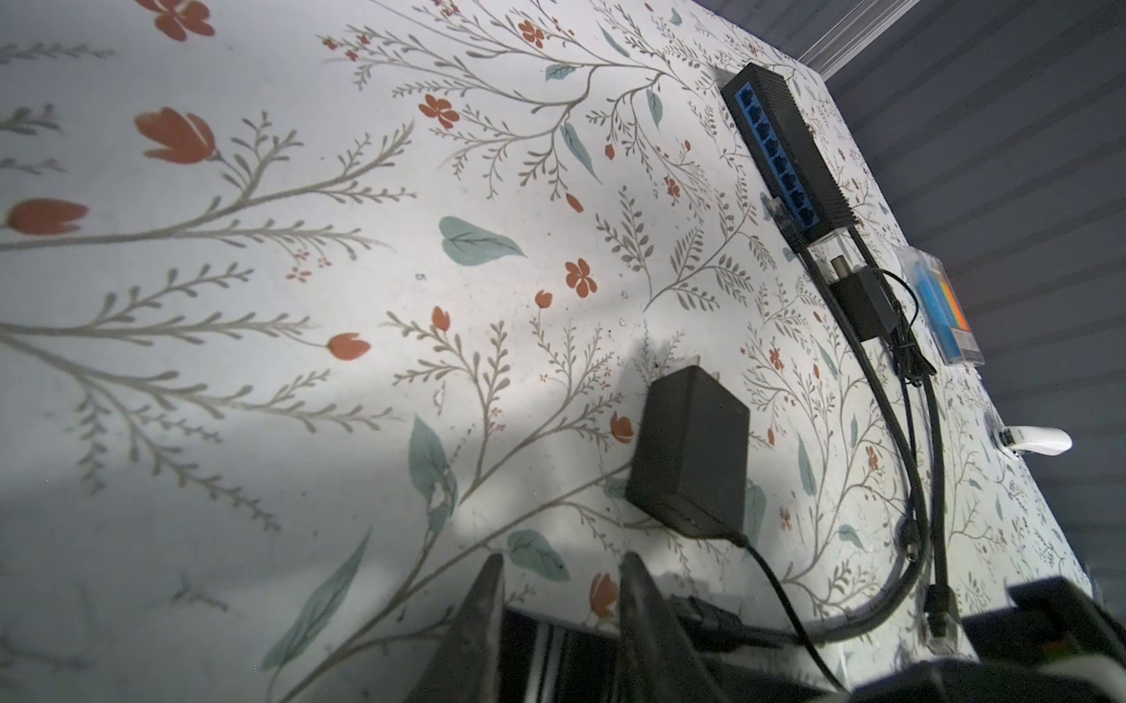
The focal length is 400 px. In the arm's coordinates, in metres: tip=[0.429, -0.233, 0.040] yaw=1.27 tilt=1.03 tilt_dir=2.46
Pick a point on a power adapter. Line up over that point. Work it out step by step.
Power adapter: at (688, 463)
Spot straight below the gripper: (514, 576)
Error right in the image ≈ 0.049 m
Error up in the image ≈ 0.030 m
Image right, in the arm's axes = (cos(yaw), sin(yaw)) = (cos(1.27), sin(1.27)) = (0.296, 0.955)
Image up, in the arm's axes = (-sin(yaw), cos(yaw)) = (-0.955, 0.296)
Move = error right × image right + error up × image up = 0.049 × (0.296, 0.955) + 0.030 × (-0.955, 0.296) = (-0.014, 0.056) m
Goal = tip + move = (0.429, -0.233) + (-0.014, 0.056) = (0.415, -0.177) m
Distance to move = √((-0.014)² + 0.056²) = 0.058 m
Already lined up (within 0.02 m)? 0.058 ≥ 0.02, so no
